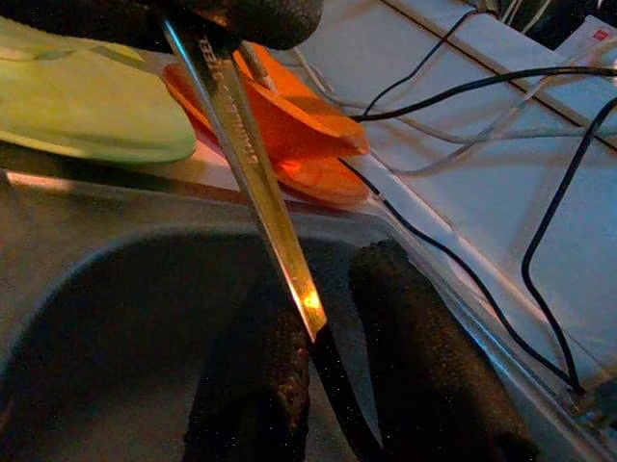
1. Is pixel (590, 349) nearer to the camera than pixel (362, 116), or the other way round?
pixel (590, 349)
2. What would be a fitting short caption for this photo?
Metal utensil over a sink
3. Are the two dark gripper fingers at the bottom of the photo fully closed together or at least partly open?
Partly open
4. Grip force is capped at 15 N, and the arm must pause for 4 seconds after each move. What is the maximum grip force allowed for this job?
15 N
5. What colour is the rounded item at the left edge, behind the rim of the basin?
It is pale yellowish green.
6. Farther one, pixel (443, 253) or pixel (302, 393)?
pixel (443, 253)
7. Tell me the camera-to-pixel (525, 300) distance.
39.5 centimeters
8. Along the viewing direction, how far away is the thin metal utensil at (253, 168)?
7.3 centimeters
